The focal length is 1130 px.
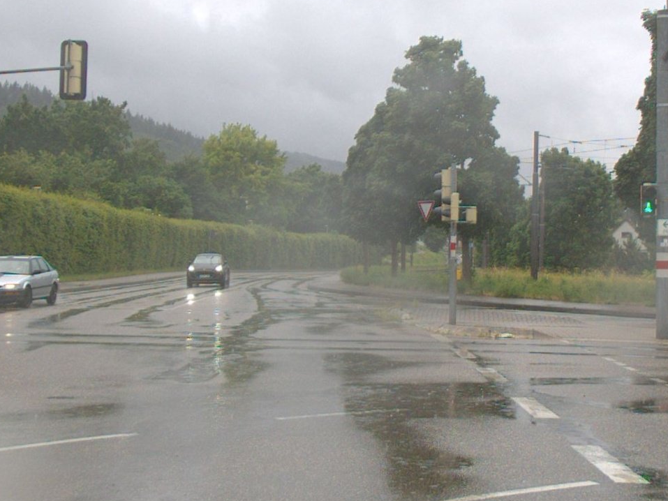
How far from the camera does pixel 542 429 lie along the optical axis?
985 cm

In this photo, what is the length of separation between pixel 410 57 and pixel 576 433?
36.2m

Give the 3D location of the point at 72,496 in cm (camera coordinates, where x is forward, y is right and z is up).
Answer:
(702, -162, -146)

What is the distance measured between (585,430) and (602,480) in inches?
79.1

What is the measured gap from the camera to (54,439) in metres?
8.99

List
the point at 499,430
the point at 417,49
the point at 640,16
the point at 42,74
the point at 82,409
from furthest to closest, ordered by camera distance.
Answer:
the point at 417,49
the point at 640,16
the point at 42,74
the point at 82,409
the point at 499,430

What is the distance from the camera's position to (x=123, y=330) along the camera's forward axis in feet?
70.0

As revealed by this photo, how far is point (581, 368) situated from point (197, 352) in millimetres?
5648

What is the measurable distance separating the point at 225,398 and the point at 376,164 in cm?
3250

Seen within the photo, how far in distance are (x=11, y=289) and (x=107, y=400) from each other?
66.2 feet

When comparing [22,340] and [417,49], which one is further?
[417,49]

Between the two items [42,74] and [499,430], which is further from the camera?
[42,74]

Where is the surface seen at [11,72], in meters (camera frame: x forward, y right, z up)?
(26.62, -7.61, 4.00)

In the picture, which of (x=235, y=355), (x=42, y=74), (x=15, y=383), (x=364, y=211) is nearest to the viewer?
(x=15, y=383)

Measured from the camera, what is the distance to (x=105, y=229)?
216ft

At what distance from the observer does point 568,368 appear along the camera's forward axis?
15.1 m

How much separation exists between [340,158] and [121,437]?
149 ft

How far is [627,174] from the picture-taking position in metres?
36.0

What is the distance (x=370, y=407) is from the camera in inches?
433

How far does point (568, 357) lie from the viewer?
1652cm

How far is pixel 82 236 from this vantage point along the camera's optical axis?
60876 millimetres

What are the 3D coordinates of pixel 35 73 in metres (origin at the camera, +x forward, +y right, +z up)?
(26.50, -7.02, 3.96)

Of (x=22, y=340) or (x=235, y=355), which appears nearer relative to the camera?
(x=235, y=355)
